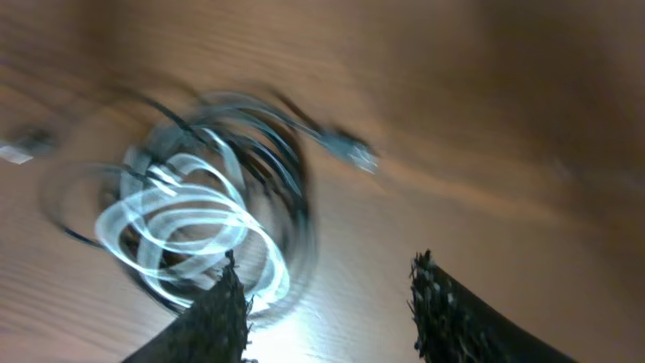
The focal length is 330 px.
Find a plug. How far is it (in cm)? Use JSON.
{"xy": [341, 144], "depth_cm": 24.8}
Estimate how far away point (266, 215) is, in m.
0.25
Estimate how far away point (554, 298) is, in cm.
24.1
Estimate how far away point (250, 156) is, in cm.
25.3
